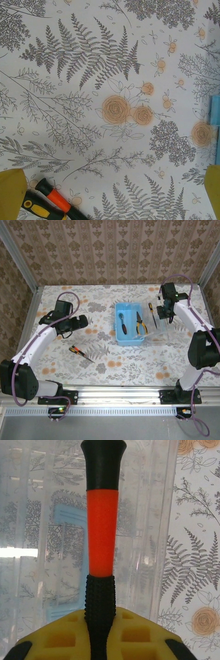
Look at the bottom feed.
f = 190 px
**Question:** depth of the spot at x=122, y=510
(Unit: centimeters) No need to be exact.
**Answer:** 22 cm

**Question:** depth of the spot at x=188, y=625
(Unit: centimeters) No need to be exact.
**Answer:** 25 cm

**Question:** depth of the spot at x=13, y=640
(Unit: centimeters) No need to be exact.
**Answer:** 20 cm

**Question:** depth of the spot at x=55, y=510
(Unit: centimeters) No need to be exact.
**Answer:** 20 cm

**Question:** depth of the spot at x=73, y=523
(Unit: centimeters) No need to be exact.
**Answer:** 21 cm

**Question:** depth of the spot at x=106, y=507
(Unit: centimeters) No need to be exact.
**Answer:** 7 cm

